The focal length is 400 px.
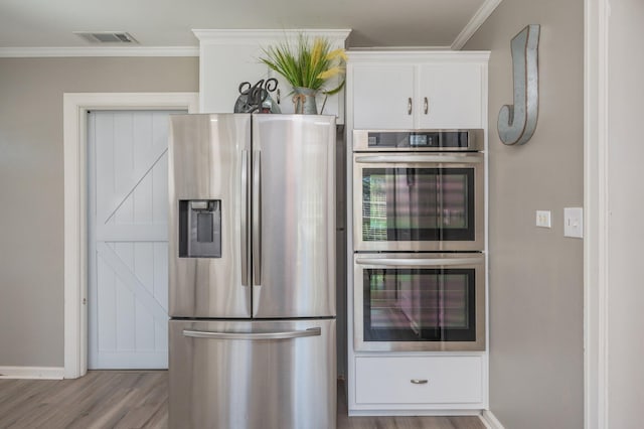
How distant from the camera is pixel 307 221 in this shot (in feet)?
6.86

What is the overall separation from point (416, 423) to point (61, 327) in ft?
8.72

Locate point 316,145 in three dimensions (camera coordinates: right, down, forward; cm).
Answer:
(-3, -37, 210)

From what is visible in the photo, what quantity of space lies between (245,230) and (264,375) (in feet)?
2.51

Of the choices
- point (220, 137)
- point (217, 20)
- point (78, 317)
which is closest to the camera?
point (220, 137)

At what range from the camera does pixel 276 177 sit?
2088 millimetres

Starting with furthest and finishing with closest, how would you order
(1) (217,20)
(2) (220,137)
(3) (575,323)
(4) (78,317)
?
1. (4) (78,317)
2. (1) (217,20)
3. (2) (220,137)
4. (3) (575,323)

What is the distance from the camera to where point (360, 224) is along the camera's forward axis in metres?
2.34

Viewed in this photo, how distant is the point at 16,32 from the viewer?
8.91 ft

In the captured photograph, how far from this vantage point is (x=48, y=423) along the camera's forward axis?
7.84 ft

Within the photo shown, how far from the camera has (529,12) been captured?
1.88 metres

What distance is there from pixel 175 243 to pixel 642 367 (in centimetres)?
208

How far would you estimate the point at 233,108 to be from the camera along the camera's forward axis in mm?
2561

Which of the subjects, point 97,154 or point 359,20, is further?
point 97,154

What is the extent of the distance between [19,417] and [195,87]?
97.3 inches

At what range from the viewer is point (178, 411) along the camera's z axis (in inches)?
82.7

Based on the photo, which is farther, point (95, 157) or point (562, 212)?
point (95, 157)

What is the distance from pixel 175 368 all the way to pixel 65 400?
1.20m

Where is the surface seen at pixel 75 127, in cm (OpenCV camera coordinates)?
(-187, -66, 301)

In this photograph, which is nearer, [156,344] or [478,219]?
[478,219]

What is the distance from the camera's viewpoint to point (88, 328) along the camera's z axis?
3.15 meters

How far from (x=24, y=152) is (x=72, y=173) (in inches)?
16.5

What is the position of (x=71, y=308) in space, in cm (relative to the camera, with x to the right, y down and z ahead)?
(-189, 71, 299)
